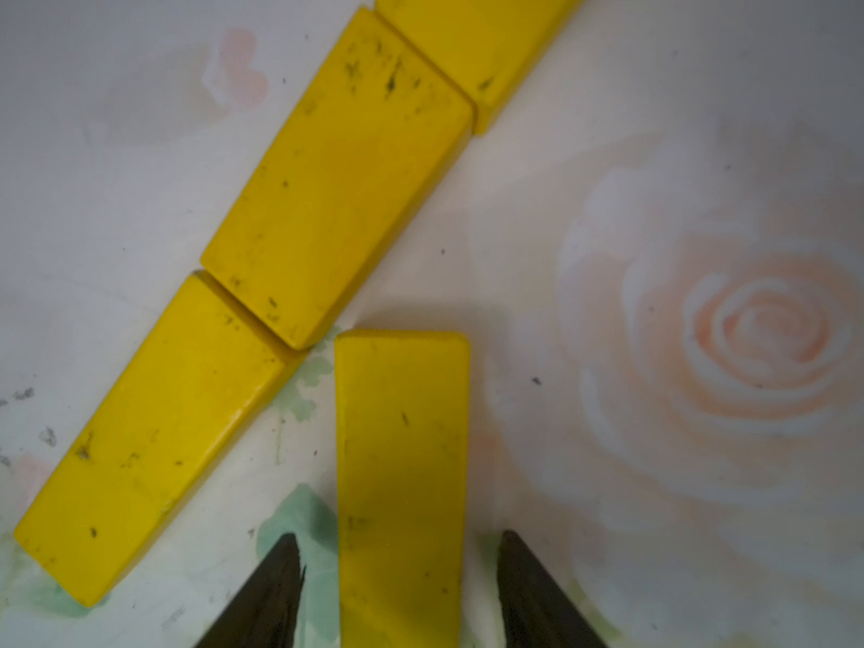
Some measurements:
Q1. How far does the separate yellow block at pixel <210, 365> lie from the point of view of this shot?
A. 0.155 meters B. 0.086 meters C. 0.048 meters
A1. B

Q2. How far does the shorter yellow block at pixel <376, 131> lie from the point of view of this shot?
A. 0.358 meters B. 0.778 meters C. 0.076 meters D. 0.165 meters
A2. C

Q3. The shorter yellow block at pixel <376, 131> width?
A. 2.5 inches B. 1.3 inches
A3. B

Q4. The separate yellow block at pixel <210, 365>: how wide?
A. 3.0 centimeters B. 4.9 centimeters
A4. A

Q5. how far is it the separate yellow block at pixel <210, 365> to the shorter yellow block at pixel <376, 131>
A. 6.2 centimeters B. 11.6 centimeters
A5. A

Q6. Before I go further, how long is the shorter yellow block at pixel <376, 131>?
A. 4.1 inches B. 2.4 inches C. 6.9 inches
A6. B

